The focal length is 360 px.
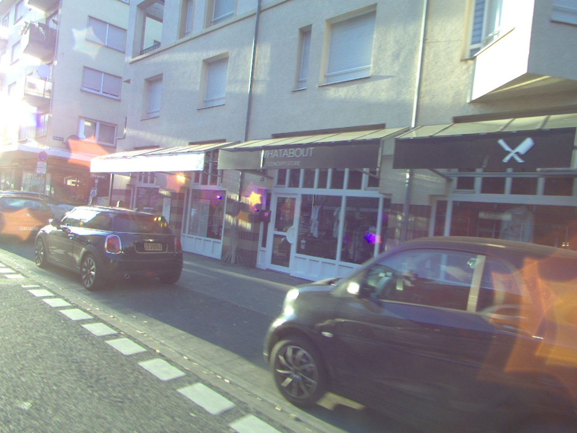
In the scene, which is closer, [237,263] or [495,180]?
[495,180]

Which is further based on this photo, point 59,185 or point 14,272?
point 59,185

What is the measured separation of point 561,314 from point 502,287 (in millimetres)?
340

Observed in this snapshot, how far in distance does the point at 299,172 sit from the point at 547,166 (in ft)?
14.4

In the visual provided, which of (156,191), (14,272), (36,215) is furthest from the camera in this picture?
(156,191)

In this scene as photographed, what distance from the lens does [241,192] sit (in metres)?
10.6

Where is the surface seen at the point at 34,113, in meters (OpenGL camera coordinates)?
(-16.94, 6.58, -24.36)

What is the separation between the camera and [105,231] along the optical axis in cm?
718

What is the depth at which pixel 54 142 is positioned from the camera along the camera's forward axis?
72.9ft

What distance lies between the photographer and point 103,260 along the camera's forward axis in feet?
19.7

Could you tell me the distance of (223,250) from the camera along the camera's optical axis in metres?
11.4

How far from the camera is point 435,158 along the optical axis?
5.86 m

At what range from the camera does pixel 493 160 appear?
534 centimetres

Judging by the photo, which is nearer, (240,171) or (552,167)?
(552,167)

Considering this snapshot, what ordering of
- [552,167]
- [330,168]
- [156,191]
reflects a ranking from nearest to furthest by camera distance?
[552,167] < [330,168] < [156,191]

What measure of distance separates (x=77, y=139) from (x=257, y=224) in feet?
60.3

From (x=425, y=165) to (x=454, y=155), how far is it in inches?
18.1

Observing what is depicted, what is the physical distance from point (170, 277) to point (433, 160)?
5.14 meters

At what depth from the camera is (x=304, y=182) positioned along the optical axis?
9.61 meters

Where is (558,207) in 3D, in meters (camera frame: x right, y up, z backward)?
(4.62, 0.15, -6.01)

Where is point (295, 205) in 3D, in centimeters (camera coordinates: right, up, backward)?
(23, 34, -1148)

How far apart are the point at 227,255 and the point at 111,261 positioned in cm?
504

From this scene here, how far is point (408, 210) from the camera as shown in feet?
24.0
